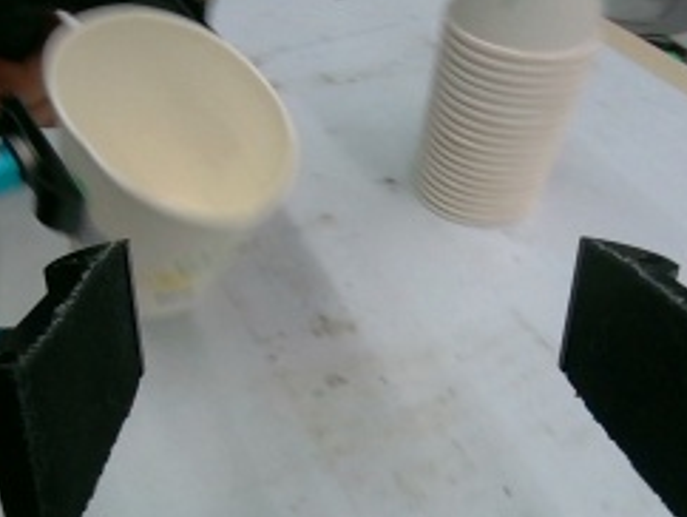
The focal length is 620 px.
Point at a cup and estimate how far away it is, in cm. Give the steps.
Position in the image: (180, 154)
Opposite edges: (57, 30), (243, 241)
Apparent span = sqrt((243 - 57)^2 + (241 - 30)^2) = 281 px
True span: about 8.1 cm
Depth = focal length * true span / apparent span = 620 * 8.1 / 281 = 17.9 cm
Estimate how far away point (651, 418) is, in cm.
8.9
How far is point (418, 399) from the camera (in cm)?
26.8
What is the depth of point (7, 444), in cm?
7.1
